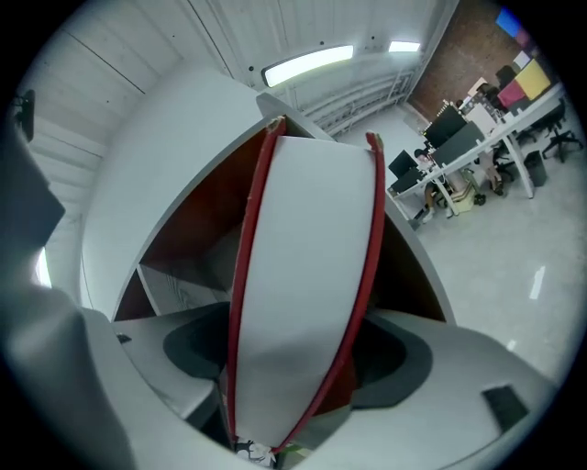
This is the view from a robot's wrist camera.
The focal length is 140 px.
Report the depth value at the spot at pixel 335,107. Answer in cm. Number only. 200.5
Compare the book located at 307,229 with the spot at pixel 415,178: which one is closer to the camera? book located at 307,229
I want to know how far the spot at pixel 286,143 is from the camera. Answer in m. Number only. 0.062
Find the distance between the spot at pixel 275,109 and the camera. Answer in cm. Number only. 11.1
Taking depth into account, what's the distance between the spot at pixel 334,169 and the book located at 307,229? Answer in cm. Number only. 3.1
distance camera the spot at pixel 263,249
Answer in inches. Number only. 2.3
